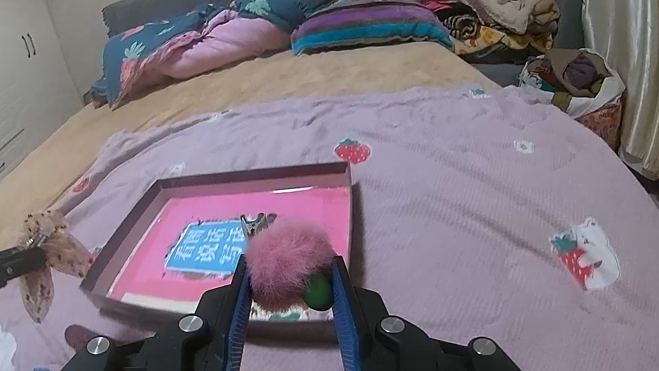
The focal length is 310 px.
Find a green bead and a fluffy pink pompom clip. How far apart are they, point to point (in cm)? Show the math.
Green bead: pixel (319, 294), depth ≈ 10.4 cm
Fluffy pink pompom clip: pixel (286, 269), depth ≈ 10.6 cm
Difference in the image plane ≈ 1.4 cm
Depth difference = 10.6 - 10.4 = 0.2 cm
Distance = √(difference in the image plane² + depth difference²) = √(1.4² + 0.2²) = 1.4 cm
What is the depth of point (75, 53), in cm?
216.1
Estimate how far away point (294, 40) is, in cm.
112.8
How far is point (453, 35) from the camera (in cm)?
121.8
